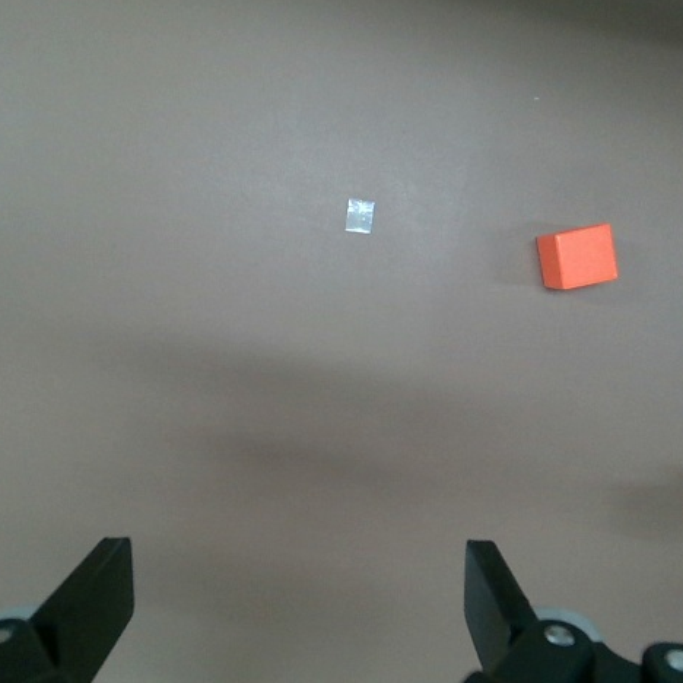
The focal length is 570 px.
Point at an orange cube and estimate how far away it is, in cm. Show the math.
Pixel: (580, 259)
Opposite edges: (572, 229), (583, 285)
Size in pixels = √((583 - 572)² + (285 - 229)²) = 57 px
Actual size ≈ 5.0 cm
Depth = focal length × actual size / size in pixels = 570 × 5.0 / 57 = 50.0 cm
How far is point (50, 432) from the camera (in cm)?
56.2
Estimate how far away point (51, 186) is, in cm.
53.2
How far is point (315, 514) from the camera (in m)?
0.571
